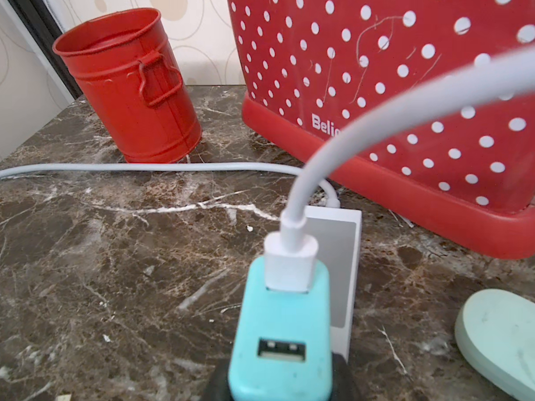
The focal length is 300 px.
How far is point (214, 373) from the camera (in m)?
0.084
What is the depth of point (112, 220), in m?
0.276
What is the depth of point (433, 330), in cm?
17.4
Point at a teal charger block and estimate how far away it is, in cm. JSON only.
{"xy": [280, 369], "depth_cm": 7.4}
